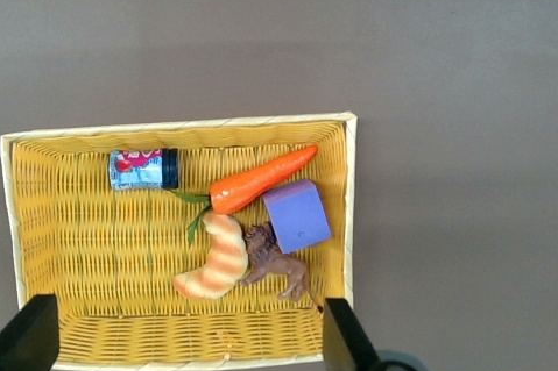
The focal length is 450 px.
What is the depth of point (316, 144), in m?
0.546
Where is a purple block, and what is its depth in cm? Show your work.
Pixel: (294, 205)
Opposite edges: (287, 185), (308, 246)
Apparent size = √((308 - 287)² + (246 - 185)²) = 65 px
Actual size ≈ 7.3 cm
Distance from the camera = focal length · actual size / apparent size = 450 · 7.3 / 65 = 50.5 cm
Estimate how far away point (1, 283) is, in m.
0.572
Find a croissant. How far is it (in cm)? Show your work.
Pixel: (226, 264)
Opposite edges: (199, 296), (235, 220)
Apparent size = √((235 - 199)² + (296 - 220)²) = 84 px
Actual size ≈ 10.2 cm
Distance from the camera = focal length · actual size / apparent size = 450 · 10.2 / 84 = 54.6 cm
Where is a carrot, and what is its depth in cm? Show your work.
Pixel: (231, 193)
Opposite edges: (211, 201), (301, 167)
Apparent size = √((301 - 211)² + (201 - 167)²) = 96 px
Actual size ≈ 11.4 cm
Distance from the camera = focal length · actual size / apparent size = 450 · 11.4 / 96 = 53.4 cm
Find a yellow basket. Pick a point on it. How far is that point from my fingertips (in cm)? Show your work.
Where the fingertips would meet: at (195, 307), depth ≈ 16.4 cm
Yellow basket: at (104, 249), depth ≈ 56.7 cm
Ahead = object depth - fingertip depth = 56.7 - 16.4 = 40.3 cm
Right of the fingertips ≈ -14.2 cm
Down from the fingertips ≈ 7.4 cm
Total distance = √(ahead² + right² + down²) = √(40.3² + (-14.2)² + 7.4²) = 43.4 cm
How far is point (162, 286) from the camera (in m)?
0.575
